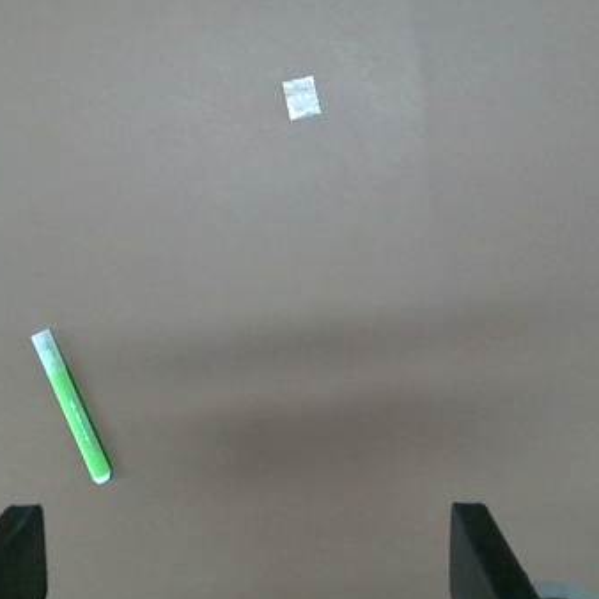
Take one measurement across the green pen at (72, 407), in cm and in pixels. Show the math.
Actual size ≈ 13.3 cm
Edge pixels: (39, 332), (105, 481)
Size in the image = √((105 - 39)² + (481 - 332)²) = 163 px
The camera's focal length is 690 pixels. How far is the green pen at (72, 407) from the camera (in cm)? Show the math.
Distance from the camera = focal length × actual size / size in the image = 690 × 13.3 / 163 = 56.3 cm
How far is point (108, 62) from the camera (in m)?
0.527
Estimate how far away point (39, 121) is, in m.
0.534
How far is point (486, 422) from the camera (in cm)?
54.3
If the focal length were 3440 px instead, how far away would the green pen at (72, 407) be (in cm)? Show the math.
Distance from the camera = focal length × actual size / size in the image = 3440 × 13.3 / 163 = 280.7 cm
